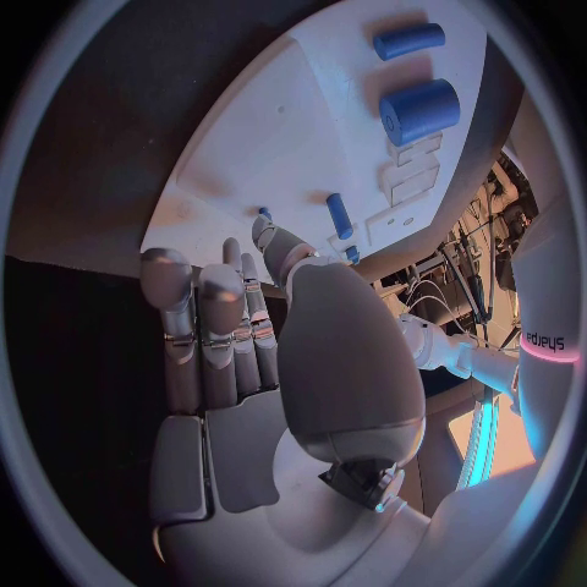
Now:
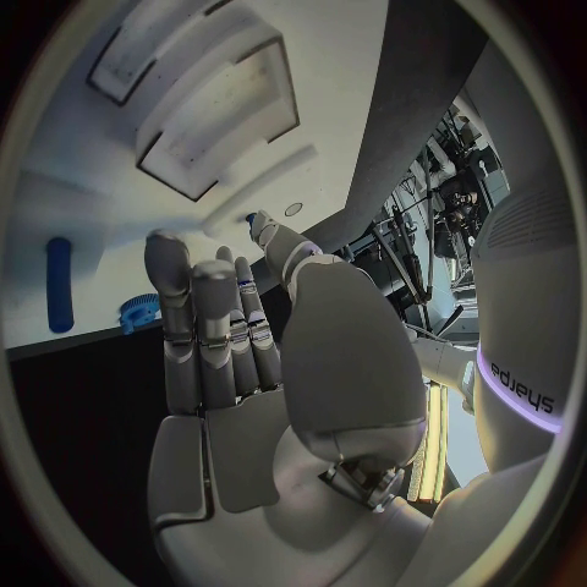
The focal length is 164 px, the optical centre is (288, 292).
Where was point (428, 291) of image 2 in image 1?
[489, 311]
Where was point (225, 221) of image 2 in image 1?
[380, 221]
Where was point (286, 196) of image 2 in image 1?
[408, 214]
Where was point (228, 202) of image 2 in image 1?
[386, 211]
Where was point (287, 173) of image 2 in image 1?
[415, 202]
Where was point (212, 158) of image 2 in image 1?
[405, 193]
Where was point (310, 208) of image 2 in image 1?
[413, 223]
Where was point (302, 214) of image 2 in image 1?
[408, 227]
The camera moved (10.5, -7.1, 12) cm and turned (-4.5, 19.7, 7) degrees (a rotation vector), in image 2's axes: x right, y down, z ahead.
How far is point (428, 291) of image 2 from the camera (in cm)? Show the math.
Same point in image 1: (489, 311)
Lens distortion: too large to triangulate
Depth ≈ 57.0 cm
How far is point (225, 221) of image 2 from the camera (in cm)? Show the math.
Same point in image 1: (380, 221)
Lens distortion: too large to triangulate
Depth ≈ 13.5 cm
